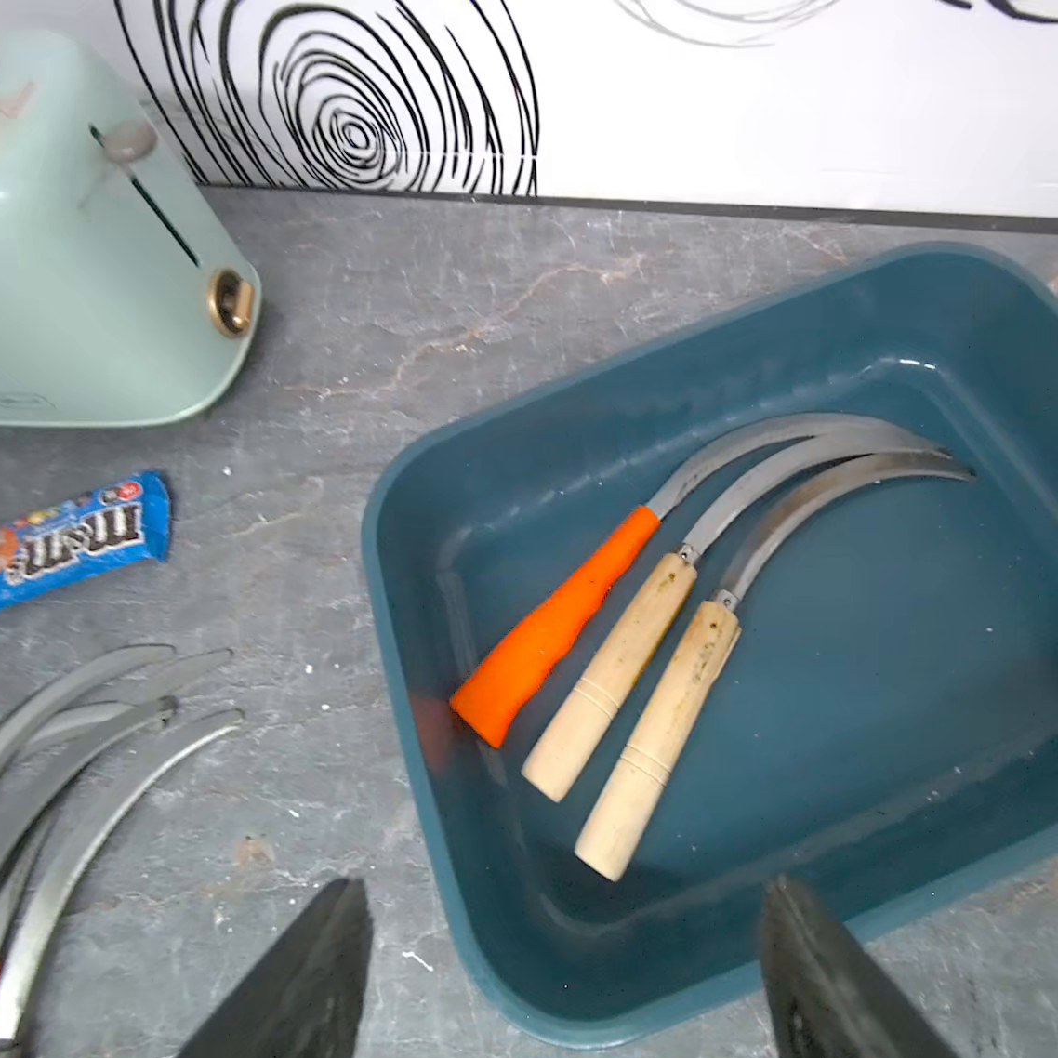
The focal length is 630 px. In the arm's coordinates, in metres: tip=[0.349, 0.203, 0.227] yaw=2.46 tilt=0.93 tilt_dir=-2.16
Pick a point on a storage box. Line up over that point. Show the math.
Storage box: pixel (945, 694)
Spot straight below the gripper: (620, 900)
Offset right in the picture ~ 0.158 m
Offset up in the picture ~ 0.084 m
Picture right, in the arm's axes = (cos(yaw), sin(yaw)) = (cos(2.46), sin(2.46)) = (-0.777, 0.630)
Picture up, in the arm's axes = (-sin(yaw), cos(yaw)) = (-0.630, -0.777)
Move = offset right * picture right + offset up * picture up = 0.158 * (-0.777, 0.630) + 0.084 * (-0.630, -0.777) = (-0.176, 0.034) m
Goal = tip + move = (0.349, 0.203) + (-0.176, 0.034) = (0.173, 0.237) m
Distance to move = sqrt((-0.176)**2 + 0.034**2) = 0.179 m
Lined up before moving (within 0.02 m)? 0.179 >= 0.02, so no
